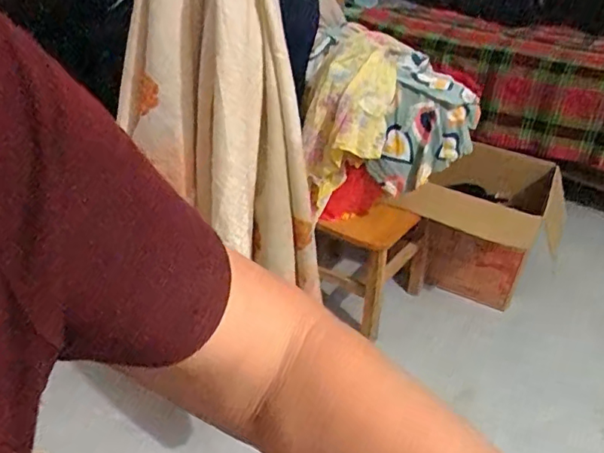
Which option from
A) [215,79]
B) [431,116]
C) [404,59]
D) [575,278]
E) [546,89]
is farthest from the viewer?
[546,89]

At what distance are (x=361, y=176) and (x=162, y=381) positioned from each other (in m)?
0.892

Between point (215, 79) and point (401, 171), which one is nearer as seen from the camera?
point (215, 79)

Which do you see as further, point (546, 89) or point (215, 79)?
point (546, 89)

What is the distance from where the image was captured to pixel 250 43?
0.678 m

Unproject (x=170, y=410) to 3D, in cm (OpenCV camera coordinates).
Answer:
(-26.9, 37.7, 115.7)

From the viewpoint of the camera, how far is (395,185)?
3.741 ft

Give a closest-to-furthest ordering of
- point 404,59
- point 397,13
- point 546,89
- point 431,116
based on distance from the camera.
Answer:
point 431,116
point 404,59
point 546,89
point 397,13

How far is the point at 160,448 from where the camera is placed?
1.138 m

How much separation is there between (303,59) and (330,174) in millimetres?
239

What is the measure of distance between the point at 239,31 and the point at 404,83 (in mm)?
456

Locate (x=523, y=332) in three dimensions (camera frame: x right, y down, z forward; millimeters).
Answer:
(551, 265, 1406)

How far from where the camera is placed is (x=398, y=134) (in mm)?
1132

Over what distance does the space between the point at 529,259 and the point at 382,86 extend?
57.6 centimetres

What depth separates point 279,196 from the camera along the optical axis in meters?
0.772

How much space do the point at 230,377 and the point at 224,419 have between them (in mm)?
33

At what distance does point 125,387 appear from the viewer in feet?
3.843

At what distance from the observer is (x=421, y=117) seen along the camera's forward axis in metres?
1.062

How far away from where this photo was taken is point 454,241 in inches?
53.95

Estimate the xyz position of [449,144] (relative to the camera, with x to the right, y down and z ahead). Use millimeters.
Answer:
(288, -159, 1102)

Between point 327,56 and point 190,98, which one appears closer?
point 190,98

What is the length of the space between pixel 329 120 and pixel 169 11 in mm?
437

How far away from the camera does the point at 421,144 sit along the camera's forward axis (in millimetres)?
1108
